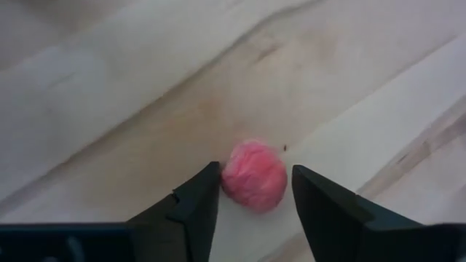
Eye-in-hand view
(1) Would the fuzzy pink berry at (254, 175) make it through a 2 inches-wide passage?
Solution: yes
